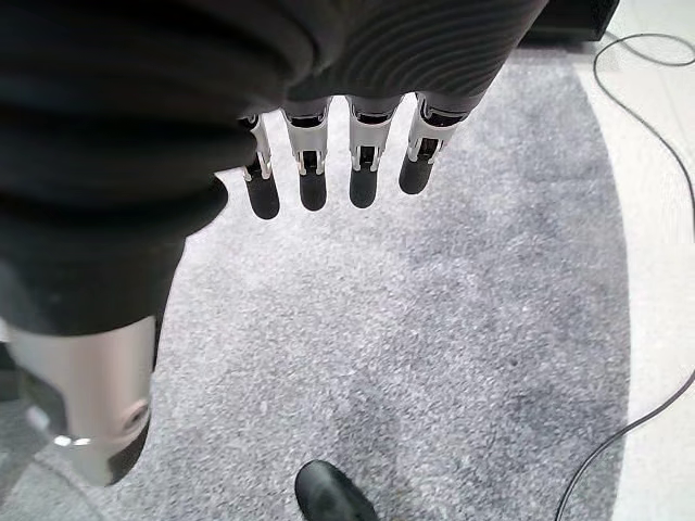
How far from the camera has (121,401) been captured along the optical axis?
62mm

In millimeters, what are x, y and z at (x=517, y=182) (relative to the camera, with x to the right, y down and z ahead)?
(371, -191, 680)

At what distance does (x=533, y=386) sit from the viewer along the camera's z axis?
1.613 feet

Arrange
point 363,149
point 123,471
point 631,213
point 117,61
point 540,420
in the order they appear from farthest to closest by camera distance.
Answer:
point 631,213 > point 540,420 > point 363,149 > point 123,471 > point 117,61

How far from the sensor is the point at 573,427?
0.463 meters

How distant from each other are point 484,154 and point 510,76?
0.286 metres

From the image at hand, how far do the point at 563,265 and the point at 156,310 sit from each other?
0.671 metres

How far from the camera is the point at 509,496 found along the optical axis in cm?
43.3

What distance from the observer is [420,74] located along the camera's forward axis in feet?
0.324

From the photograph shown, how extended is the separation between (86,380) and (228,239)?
2.114 ft

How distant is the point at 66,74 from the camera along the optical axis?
0.121 ft

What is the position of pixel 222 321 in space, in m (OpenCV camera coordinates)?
(-0.183, 0.073, 0.590)

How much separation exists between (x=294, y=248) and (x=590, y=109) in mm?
732

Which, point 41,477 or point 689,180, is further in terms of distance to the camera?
point 689,180

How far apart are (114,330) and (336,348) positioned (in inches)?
19.83

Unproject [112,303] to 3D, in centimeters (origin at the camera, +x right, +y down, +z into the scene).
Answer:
(-3.2, 0.3, 5.1)

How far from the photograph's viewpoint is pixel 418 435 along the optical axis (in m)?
0.475

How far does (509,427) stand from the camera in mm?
469

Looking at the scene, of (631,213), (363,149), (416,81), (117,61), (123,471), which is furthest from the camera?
(631,213)

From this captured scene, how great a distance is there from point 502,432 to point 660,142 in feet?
2.313

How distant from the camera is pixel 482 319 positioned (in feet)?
1.788

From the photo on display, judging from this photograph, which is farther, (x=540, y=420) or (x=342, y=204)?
(x=342, y=204)

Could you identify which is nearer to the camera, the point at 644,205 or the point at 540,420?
the point at 540,420
